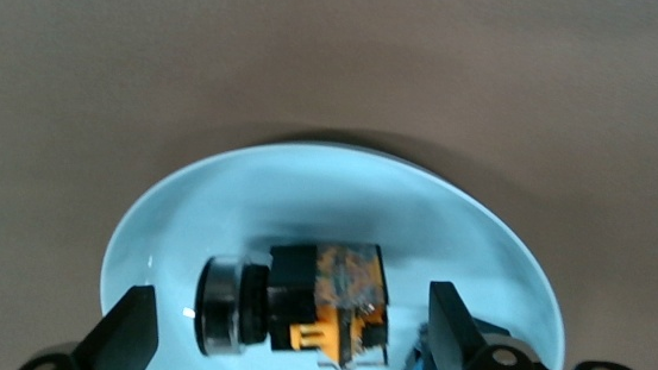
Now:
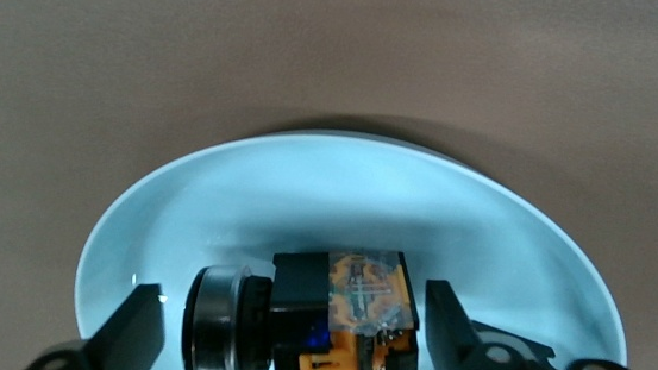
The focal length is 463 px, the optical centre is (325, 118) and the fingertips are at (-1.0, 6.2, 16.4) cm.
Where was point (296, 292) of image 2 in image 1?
[288, 276]
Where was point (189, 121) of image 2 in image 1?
[201, 133]
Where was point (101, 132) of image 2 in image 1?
[126, 142]
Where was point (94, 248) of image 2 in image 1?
[120, 239]
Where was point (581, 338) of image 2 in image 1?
[530, 322]
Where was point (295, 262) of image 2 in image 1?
[289, 252]
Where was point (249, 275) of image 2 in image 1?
[249, 263]
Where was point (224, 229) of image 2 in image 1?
[229, 223]
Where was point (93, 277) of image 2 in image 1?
[118, 263]
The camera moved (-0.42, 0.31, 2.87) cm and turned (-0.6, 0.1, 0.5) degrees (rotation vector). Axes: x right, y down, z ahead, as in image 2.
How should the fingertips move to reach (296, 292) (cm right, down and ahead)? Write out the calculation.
In image 1: (288, 276)
Lens distortion: small
Corrected for the turn = (288, 276) rotated by (0.6, -0.1, -0.5) degrees = (289, 271)
Disparity in y = 271 - 292 = -21 px
Pixels from centre = 271 - 118 = 153 px
Depth = (focal length · move down - pixels from centre · move ahead) / disparity = (463 · 0.31 - 153 · 2.87) / (-21) = (143.53 - 439.11) / (-21) = -295.58 / (-21) = 14.1 cm
Right of the camera = (x - centre x) · depth / focal length = (296 - 325) · 14.1 / 463 = -0.9 cm
Down from the camera = (y - centre y) · depth / focal length = (292 - 118) · 14.1 / 463 = 5.3 cm
From the fingertips = (right, down, depth) - fingertips = (-0.9, 5.3, 14.1) - (-1.0, 6.2, 16.4) = (0.1, -0.9, -2.3) cm
Would the fingertips close on that exact spot? maybe
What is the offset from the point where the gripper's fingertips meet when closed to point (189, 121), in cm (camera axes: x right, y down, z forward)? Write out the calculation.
In image 1: (201, 133)
Lens distortion: small
Corrected for the turn = (201, 133) rotated by (0.6, -0.1, -0.5) degrees = (200, 129)
Disparity in x = 200 - 189 = 11 px
Pixels from centre = 200 - 325 = -125 px
Depth = (focal length · move right - pixels from centre · move ahead) / disparity = (463 · (-0.42) - (-125) · 2.87) / 11 = (-194.46 - (-358.75)) / 11 = 164.29 / 11 = 14.9 cm
Right of the camera = (x - centre x) · depth / focal length = (189 - 325) · 14.9 / 463 = -4.4 cm
Down from the camera = (y - centre y) · depth / focal length = (121 - 118) · 14.9 / 463 = 0.1 cm
From the fingertips = (right, down, depth) - fingertips = (-4.4, 0.1, 14.9) - (-1.0, 6.2, 16.4) = (-3.4, -6.1, -1.5) cm
Would the fingertips close on that exact spot? no
